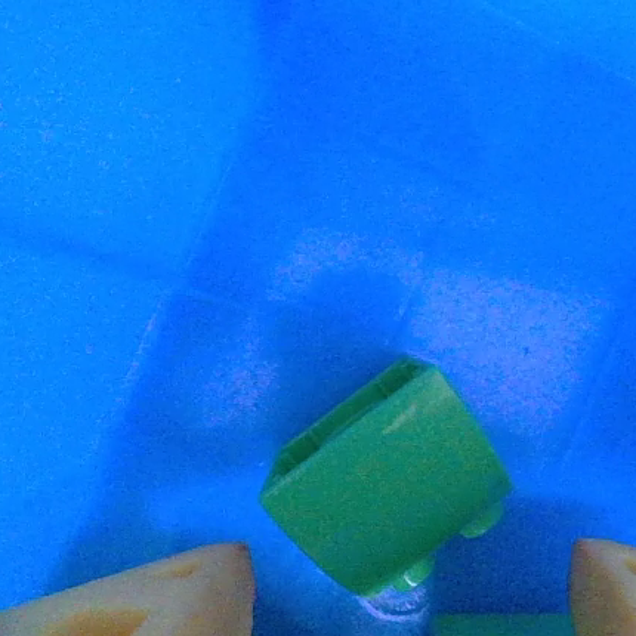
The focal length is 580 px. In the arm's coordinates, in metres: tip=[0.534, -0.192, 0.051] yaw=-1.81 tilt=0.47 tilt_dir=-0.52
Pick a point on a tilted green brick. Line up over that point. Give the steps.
Tilted green brick: at (388, 496)
Spot straight below the gripper: (408, 574)
Offset right in the image ~ -0.003 m
Offset up in the image ~ 0.014 m
Image right, in the arm's axes = (cos(yaw), sin(yaw)) = (cos(-1.81), sin(-1.81)) = (-0.237, -0.972)
Image up, in the arm's axes = (-sin(yaw), cos(yaw)) = (0.972, -0.237)
Move = offset right * image right + offset up * image up = -0.003 * (-0.237, -0.972) + 0.014 * (0.972, -0.237) = (0.014, 0.000) m
New position = tip + move = (0.534, -0.192) + (0.014, 0.000) = (0.548, -0.192) m
Distance to move = sqrt(0.014**2 + 0.000**2) = 0.014 m
Lined up before the move (within 0.02 m)? 0.014 < 0.02, so yes
